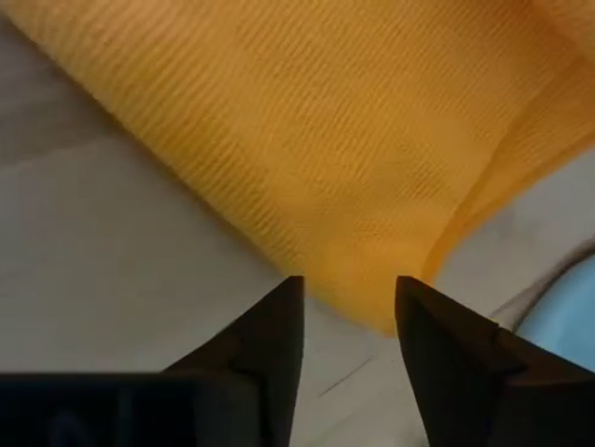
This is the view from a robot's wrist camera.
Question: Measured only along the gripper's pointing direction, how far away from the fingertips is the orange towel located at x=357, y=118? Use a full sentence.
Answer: Looking down the gripper's axis, the fingertips are behind the orange towel located at x=357, y=118 by 2.2cm.

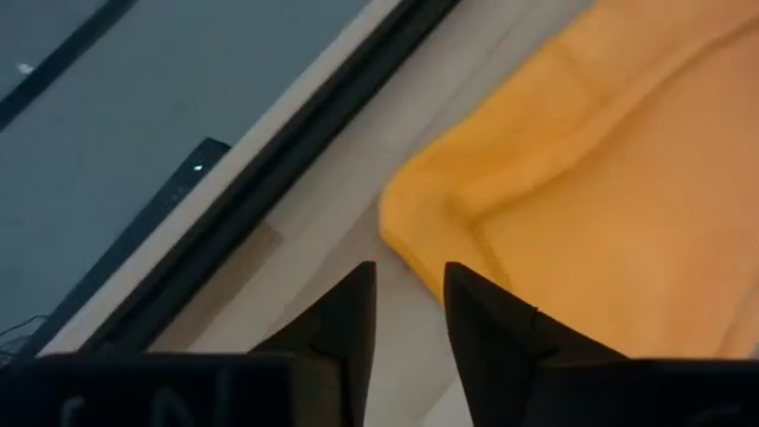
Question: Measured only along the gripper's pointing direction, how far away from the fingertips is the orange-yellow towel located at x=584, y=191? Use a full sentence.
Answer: Looking down the gripper's axis, the fingertips are behind the orange-yellow towel located at x=584, y=191 by 10.3cm.

